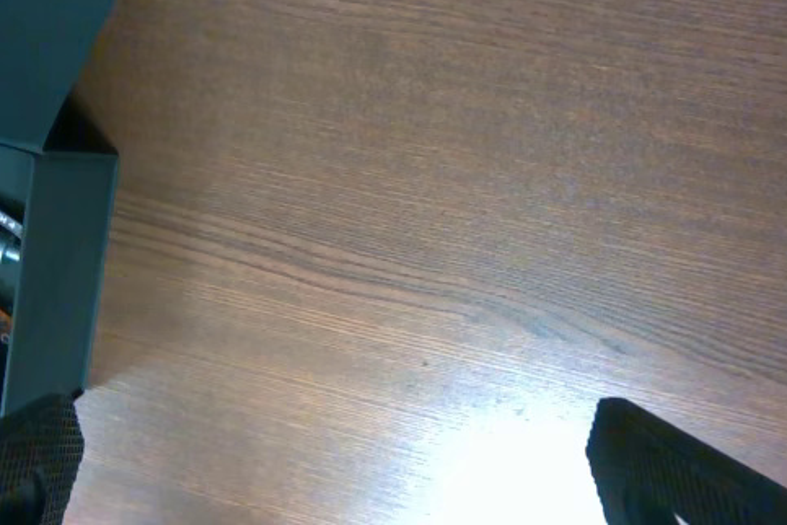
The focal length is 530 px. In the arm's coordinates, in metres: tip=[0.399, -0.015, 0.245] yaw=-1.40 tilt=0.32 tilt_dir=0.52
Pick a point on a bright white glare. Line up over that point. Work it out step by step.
Bright white glare: at (502, 460)
Where the gripper would land: (379, 233)
Gap right in the image ≈ 0.087 m
Gap up in the image ≈ -0.155 m
Image right, in the arm's axes = (cos(yaw), sin(yaw)) = (cos(-1.40), sin(-1.40)) = (0.170, -0.985)
Image up, in the arm's axes = (-sin(yaw), cos(yaw)) = (0.985, 0.170)
Move = gap right × image right + gap up × image up = 0.087 × (0.170, -0.985) + (-0.155) × (0.985, 0.170) = (-0.138, -0.112) m
Goal = tip + move = (0.399, -0.015) + (-0.138, -0.112) = (0.261, -0.127) m
Length of the move = √((-0.138)² + (-0.112)²) = 0.178 m
Lined up already (within 0.02 m)? 0.178 ≥ 0.02, so no
